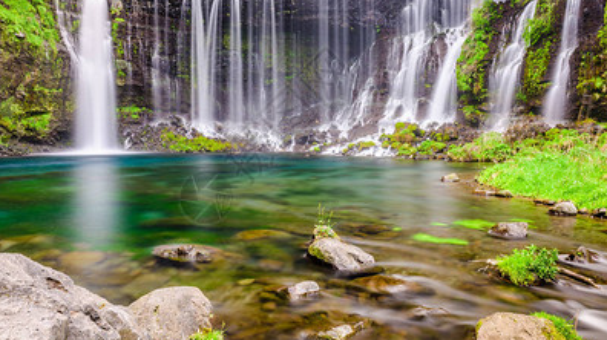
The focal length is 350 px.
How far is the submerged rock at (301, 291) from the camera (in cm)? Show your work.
Edges: (287, 294), (319, 285)
Actual span ≈ 32.4 cm
Span in the image = √((319 - 287)² + (294 - 285)²) = 33 px
Distance = focal length × actual span / span in the image = 350 × 32.4 / 33 = 343.6 cm
